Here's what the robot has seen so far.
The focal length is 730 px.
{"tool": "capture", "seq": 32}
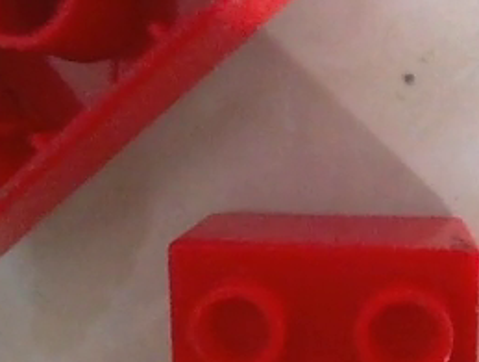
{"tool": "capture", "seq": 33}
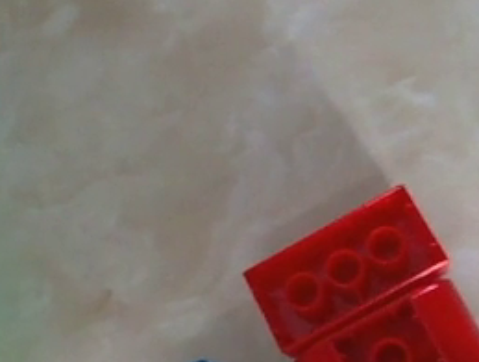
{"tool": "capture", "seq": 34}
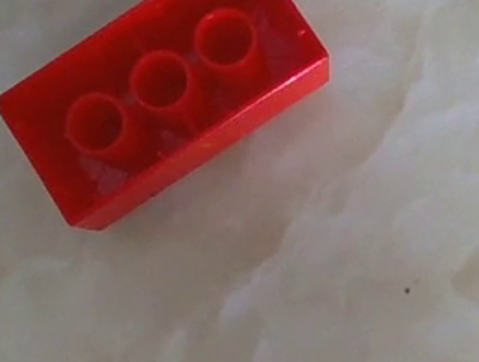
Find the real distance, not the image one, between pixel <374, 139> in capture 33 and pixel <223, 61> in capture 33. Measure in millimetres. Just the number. 73
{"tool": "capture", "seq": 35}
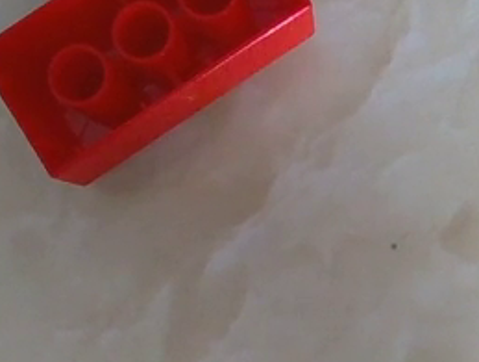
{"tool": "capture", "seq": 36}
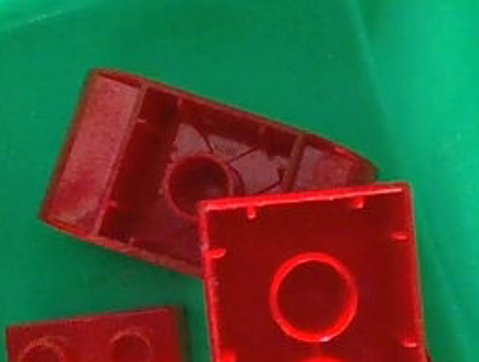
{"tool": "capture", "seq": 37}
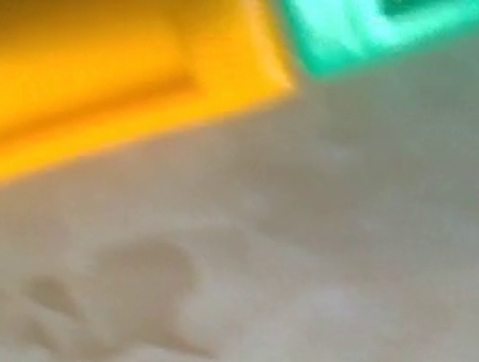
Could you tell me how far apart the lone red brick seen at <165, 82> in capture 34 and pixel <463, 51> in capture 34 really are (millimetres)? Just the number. 70
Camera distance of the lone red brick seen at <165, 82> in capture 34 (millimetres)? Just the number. 160
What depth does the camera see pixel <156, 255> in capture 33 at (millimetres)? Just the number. 287
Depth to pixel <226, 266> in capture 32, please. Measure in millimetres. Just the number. 71
